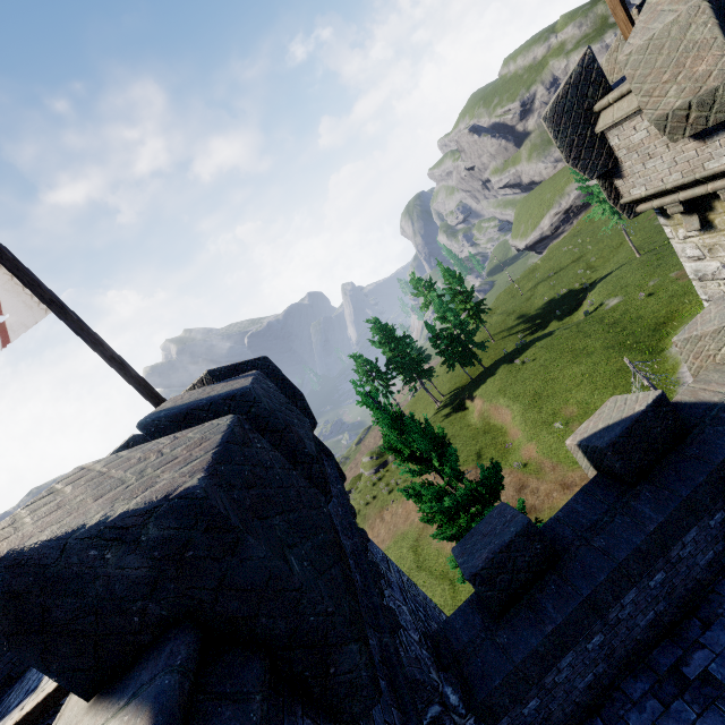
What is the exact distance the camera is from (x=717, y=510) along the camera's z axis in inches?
218

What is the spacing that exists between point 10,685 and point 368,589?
25.5 feet

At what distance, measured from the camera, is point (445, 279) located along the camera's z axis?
4575 centimetres

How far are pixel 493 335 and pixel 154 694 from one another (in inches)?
2053

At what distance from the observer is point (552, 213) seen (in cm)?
6631

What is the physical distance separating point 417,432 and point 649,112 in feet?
30.3

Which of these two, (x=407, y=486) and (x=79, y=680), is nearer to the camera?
(x=79, y=680)

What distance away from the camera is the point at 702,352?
6.81 meters

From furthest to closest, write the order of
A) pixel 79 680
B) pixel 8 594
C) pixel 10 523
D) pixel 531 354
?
pixel 531 354 → pixel 10 523 → pixel 79 680 → pixel 8 594

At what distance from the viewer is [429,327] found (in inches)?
1555

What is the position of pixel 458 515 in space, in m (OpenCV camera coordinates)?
(3.46, 5.54, 13.09)

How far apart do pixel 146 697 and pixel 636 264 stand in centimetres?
4691

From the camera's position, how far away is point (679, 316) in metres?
26.4

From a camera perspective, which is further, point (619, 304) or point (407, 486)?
point (619, 304)

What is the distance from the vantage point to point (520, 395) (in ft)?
103

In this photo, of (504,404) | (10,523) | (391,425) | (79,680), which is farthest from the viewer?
(504,404)

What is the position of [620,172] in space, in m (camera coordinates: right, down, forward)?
(5.68, -4.18, 7.99)

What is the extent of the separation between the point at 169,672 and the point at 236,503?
2.40 ft

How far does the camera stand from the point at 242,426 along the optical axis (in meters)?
2.98

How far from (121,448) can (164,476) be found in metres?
5.87

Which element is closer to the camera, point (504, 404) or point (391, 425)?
point (391, 425)

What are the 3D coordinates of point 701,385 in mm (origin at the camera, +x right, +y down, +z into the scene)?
(6138, 420, 6559)

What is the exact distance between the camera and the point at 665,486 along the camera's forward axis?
5641mm
